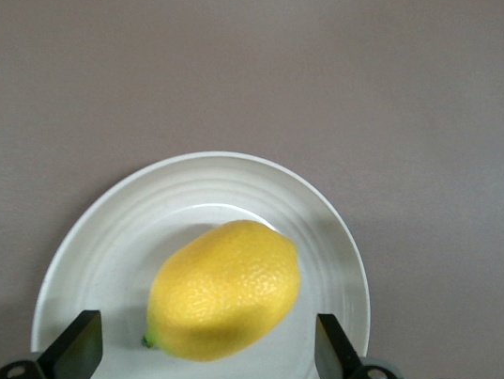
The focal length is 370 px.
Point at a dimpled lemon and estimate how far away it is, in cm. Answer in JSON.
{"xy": [230, 285], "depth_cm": 16.7}
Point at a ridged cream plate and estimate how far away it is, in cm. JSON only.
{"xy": [107, 261], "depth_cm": 19.9}
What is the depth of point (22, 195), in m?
0.198
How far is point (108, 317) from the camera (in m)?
0.198
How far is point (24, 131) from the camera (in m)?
0.201
